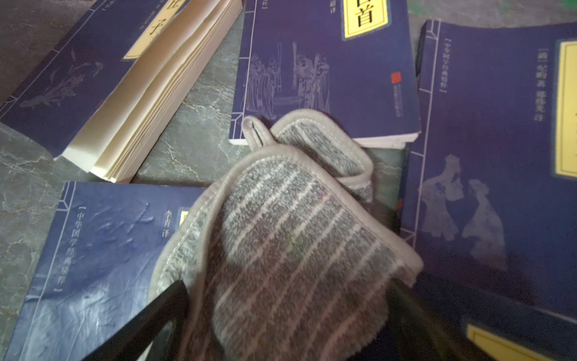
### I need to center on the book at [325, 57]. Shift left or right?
right

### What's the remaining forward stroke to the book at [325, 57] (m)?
0.122 m

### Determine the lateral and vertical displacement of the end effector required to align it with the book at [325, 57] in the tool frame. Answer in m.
0.031 m right; 0.097 m up

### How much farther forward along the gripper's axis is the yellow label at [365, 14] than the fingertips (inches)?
5.1 in

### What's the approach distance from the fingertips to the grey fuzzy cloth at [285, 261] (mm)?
17 mm

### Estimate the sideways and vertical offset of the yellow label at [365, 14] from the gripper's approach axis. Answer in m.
0.061 m right; 0.124 m up

